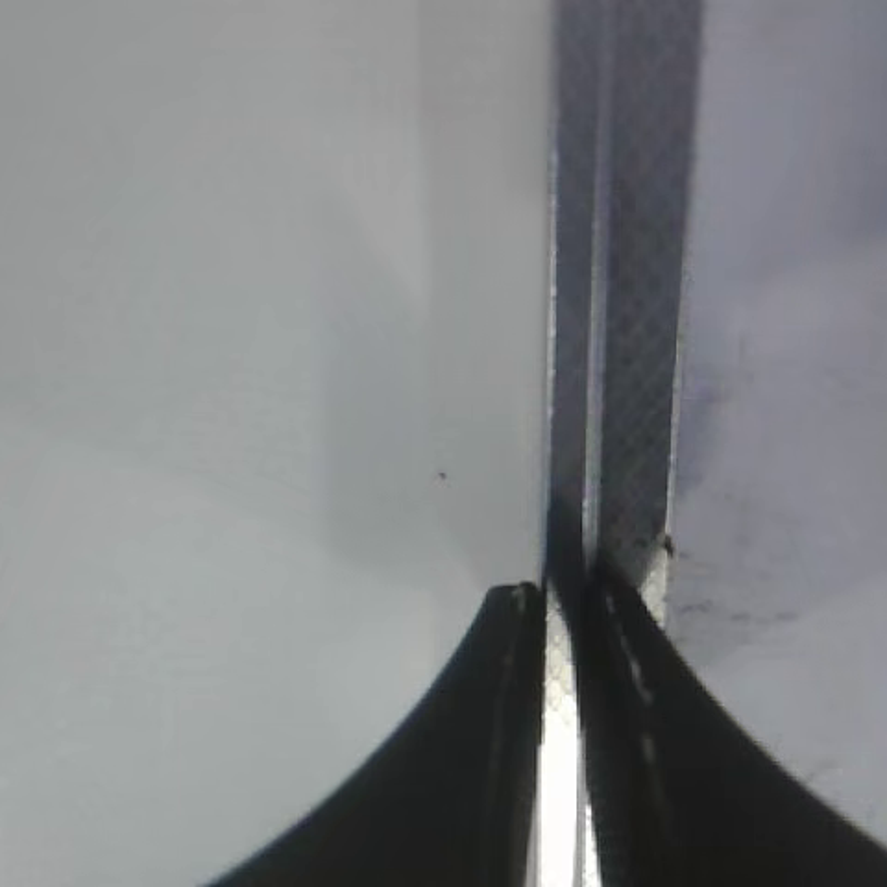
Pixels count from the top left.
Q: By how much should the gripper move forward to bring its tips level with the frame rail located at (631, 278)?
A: 2.3 cm
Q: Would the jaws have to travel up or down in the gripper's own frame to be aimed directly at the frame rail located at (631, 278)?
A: up
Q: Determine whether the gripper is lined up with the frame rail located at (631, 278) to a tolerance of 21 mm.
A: no
